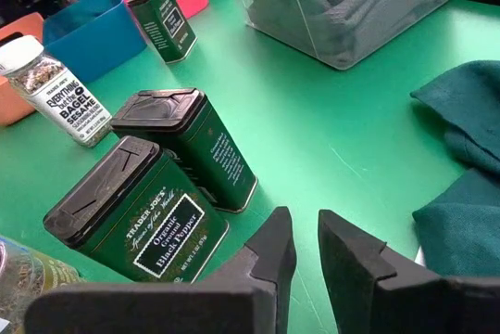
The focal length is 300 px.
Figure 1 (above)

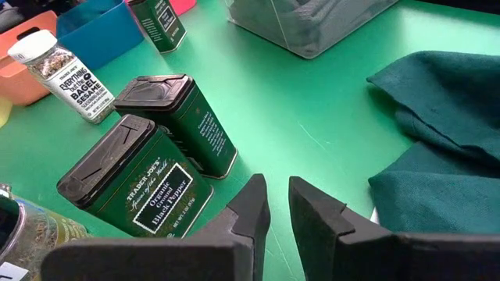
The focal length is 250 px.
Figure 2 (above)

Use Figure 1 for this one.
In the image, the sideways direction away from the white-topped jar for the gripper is right.
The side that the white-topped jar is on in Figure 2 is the left.
